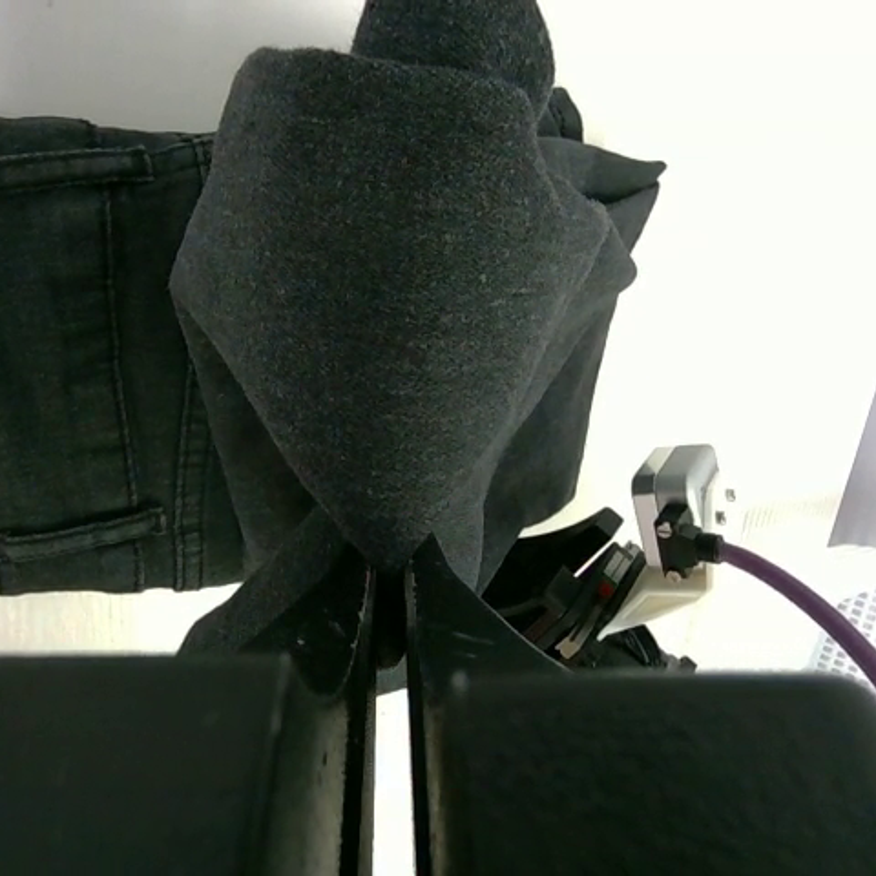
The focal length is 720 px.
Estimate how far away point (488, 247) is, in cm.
11.9
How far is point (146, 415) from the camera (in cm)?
26.0
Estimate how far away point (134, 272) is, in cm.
24.3
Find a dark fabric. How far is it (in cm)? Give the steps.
Pixel: (81, 451)
Edges: (56, 119), (91, 588)
Size in the image = sqrt((91 - 56)^2 + (588 - 119)^2) = 470 px
Real size: about 16.8 cm
Distance = focal length * real size / size in the image = 720 * 16.8 / 470 = 25.7 cm
